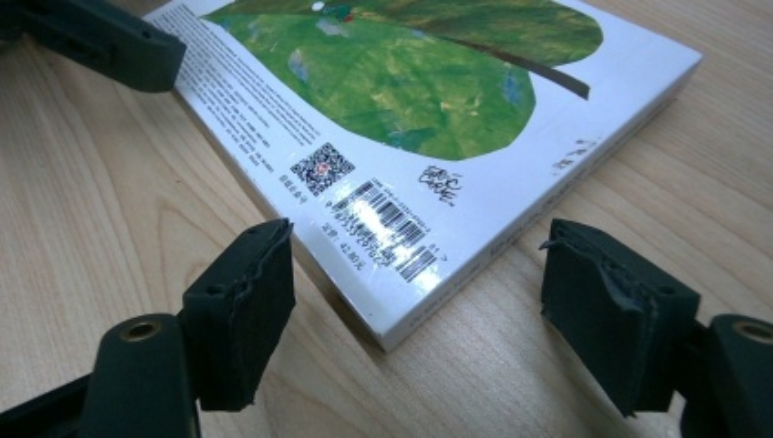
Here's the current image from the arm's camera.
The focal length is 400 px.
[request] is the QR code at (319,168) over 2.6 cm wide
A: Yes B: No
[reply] B: No
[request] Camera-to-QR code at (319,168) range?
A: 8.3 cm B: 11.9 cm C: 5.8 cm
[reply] B: 11.9 cm
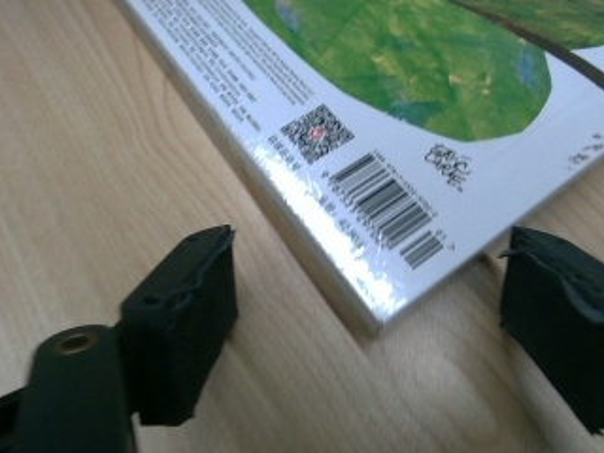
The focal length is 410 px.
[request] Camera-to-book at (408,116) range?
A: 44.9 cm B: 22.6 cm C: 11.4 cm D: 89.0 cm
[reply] C: 11.4 cm
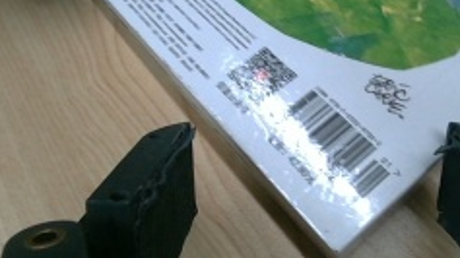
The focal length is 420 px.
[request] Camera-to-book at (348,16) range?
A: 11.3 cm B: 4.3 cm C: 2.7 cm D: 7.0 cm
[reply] A: 11.3 cm
